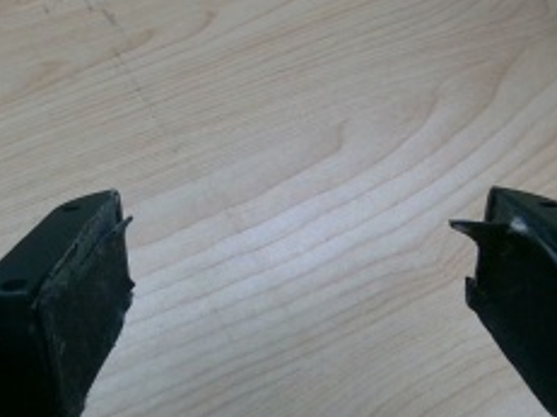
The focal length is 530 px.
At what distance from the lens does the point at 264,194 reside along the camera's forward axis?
0.209 meters

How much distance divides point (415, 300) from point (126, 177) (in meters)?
0.121

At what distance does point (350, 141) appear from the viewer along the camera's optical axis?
8.96 inches

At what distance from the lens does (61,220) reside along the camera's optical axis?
3.55 inches

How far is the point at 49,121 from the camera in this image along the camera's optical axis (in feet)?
0.740

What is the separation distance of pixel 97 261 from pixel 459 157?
17.5 cm

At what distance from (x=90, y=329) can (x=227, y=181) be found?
0.426 ft

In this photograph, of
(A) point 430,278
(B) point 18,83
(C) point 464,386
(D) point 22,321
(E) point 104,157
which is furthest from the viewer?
(B) point 18,83

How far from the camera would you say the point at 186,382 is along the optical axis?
0.164m

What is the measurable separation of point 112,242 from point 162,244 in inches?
3.81

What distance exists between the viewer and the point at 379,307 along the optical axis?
0.183 m

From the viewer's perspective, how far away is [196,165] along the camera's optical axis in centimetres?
21.6

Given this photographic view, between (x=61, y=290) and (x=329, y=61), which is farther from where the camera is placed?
(x=329, y=61)

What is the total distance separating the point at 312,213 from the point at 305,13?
4.95 inches

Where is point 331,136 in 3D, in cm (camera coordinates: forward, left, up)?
(22.9, -2.3, 3.1)

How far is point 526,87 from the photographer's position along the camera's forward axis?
0.252 meters

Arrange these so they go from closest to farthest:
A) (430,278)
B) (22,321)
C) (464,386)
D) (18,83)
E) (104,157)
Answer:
(22,321) < (464,386) < (430,278) < (104,157) < (18,83)

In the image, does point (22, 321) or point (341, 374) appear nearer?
point (22, 321)

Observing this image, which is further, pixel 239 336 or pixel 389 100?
pixel 389 100

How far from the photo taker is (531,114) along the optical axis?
0.796 ft

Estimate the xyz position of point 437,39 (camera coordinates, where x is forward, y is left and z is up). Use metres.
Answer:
(0.270, -0.080, 0.085)

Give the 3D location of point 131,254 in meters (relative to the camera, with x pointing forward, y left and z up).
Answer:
(0.190, 0.054, -0.017)

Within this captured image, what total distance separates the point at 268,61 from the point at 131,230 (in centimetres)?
11.0
